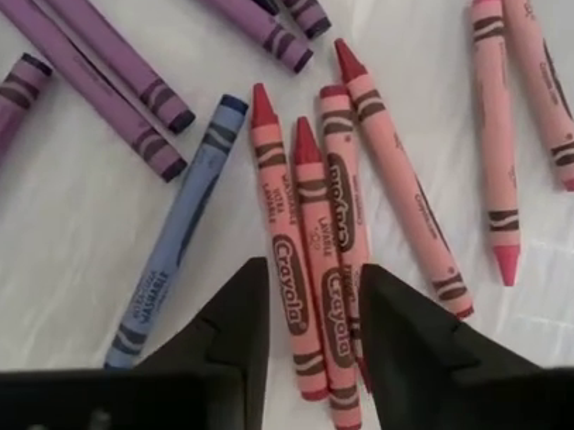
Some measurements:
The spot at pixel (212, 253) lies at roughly 136 millimeters from the camera.
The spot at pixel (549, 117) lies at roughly 154 millimeters from the camera.
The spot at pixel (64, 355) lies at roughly 127 millimeters from the camera.
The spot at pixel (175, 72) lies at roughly 136 millimeters from the camera.
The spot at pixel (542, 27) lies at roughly 160 millimeters from the camera.
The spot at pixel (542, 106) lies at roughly 155 millimeters from the camera.
